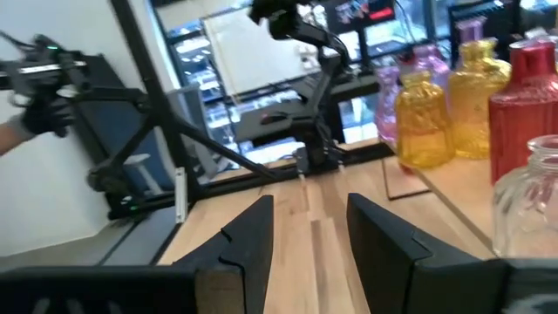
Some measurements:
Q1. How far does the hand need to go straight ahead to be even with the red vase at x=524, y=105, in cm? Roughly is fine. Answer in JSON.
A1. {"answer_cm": 12}

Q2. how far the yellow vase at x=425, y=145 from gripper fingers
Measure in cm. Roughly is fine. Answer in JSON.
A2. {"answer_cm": 26}

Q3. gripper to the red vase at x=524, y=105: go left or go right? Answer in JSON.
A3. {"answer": "right"}

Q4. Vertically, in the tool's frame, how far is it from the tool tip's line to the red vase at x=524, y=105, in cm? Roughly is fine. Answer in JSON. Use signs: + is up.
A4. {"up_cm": 2}

